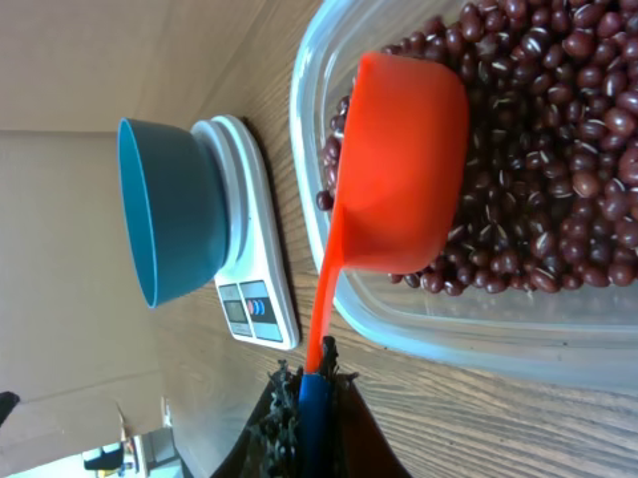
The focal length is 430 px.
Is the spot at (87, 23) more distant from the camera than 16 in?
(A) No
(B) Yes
B

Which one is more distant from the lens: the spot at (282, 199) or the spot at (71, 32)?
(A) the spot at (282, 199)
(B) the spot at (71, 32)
B

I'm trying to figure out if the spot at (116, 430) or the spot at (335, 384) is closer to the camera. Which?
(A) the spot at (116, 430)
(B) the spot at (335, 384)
B

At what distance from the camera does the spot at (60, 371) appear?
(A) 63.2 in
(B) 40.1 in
B

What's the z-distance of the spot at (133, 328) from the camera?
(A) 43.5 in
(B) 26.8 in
A

